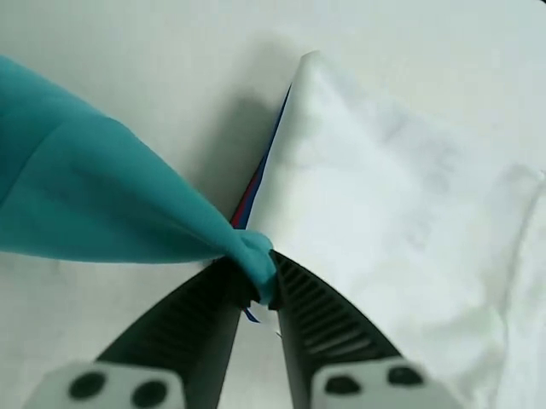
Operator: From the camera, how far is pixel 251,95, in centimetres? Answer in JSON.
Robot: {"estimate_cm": 23.6}
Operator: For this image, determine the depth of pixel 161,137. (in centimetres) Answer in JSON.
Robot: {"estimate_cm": 22.2}
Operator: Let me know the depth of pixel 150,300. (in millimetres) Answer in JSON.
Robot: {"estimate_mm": 216}
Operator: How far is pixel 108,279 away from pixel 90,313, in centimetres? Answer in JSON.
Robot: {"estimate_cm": 2.0}
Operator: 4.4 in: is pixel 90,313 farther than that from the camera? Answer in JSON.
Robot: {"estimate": true}
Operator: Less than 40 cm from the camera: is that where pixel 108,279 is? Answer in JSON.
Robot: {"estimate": true}
